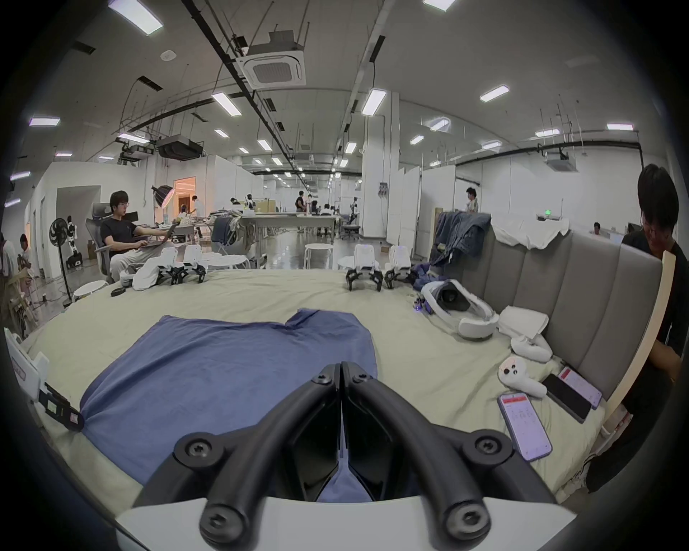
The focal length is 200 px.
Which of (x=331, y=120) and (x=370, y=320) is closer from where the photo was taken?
(x=370, y=320)

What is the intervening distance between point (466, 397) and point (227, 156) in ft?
29.834

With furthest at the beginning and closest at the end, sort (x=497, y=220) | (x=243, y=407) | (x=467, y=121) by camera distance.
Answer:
(x=467, y=121) > (x=497, y=220) > (x=243, y=407)

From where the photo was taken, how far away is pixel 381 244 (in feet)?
17.645

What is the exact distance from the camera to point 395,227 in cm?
479.3

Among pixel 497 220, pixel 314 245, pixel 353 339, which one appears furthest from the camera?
pixel 314 245

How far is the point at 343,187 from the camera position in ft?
22.403

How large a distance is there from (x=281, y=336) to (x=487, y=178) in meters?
8.894

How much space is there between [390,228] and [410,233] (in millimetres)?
1424

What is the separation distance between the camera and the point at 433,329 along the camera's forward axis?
54.9 centimetres

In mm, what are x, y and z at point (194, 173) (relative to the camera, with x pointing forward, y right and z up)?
(5237, -5225, 3565)

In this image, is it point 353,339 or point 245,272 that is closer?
point 353,339

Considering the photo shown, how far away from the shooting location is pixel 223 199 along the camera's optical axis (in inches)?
234.55

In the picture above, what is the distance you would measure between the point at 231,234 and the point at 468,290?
2414mm

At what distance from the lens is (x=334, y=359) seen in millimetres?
427

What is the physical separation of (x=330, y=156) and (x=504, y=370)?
8263 mm

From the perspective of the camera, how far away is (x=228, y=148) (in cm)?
597.0

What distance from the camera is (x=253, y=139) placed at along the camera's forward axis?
6025mm

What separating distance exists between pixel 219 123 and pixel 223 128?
355 mm

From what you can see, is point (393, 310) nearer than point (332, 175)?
Yes

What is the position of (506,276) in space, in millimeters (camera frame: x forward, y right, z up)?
(570, 569, -3)

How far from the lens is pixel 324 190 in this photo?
7028 millimetres

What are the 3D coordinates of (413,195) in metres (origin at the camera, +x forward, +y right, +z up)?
(3.698, 1.360, 1.598)
